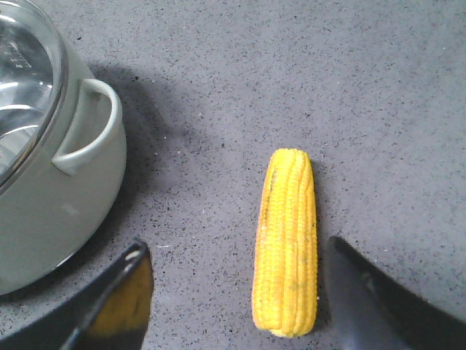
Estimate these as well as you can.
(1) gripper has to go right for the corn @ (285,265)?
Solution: yes
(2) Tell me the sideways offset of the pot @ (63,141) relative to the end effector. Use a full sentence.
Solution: To line the gripper up with the pot @ (63,141), it needs to move 12.0 cm left.
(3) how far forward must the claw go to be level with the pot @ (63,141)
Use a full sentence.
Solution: In the gripper's forward direction, the gap from the tips to the pot @ (63,141) measures 14.6 cm.
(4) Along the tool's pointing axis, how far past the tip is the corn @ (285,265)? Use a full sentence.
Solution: Along the tool axis, the corn @ (285,265) sits beyond the tool tip by 12.9 cm.
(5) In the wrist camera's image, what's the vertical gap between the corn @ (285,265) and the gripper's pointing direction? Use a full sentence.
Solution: In the tool frame, the up-or-down offset from the tool line to the corn @ (285,265) is 9.5 cm down.
